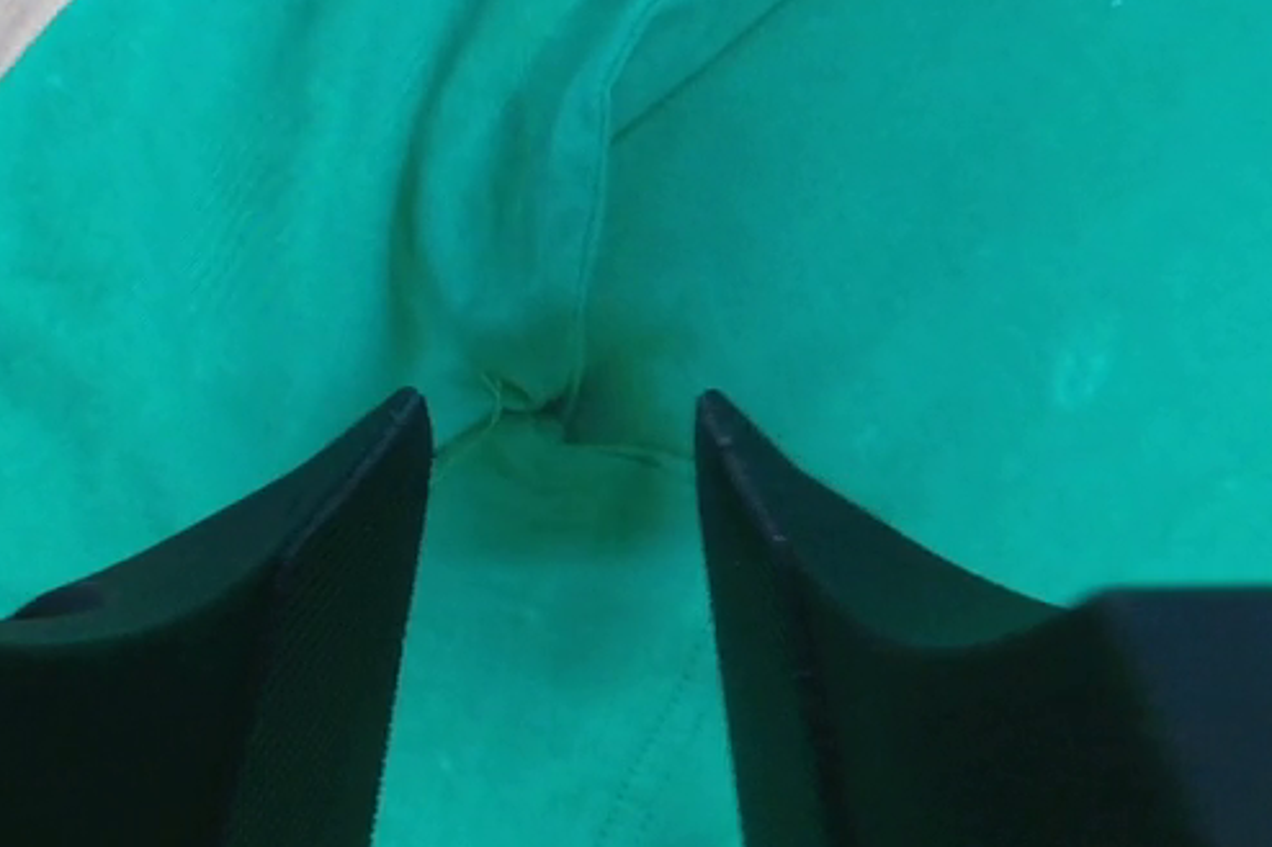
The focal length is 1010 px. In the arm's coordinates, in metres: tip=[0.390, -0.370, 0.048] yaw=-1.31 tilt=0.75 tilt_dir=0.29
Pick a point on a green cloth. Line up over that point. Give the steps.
Green cloth: pixel (1005, 119)
Where the gripper would land: (564, 381)
Error right in the image ≈ 0.072 m
Error up in the image ≈ 0.043 m
Image right, in the arm's axes = (cos(yaw), sin(yaw)) = (cos(-1.31), sin(-1.31)) = (0.258, -0.966)
Image up, in the arm's axes = (-sin(yaw), cos(yaw)) = (0.966, 0.258)
Move = error right × image right + error up × image up = 0.072 × (0.258, -0.966) + 0.043 × (0.966, 0.258) = (0.060, -0.058) m
New position = tip + move = (0.390, -0.370) + (0.060, -0.058) = (0.450, -0.428) m
Length of the move = √(0.060² + (-0.058)²) = 0.083 m
Lined up before moving (within 0.02 m)? 0.083 ≥ 0.02, so no
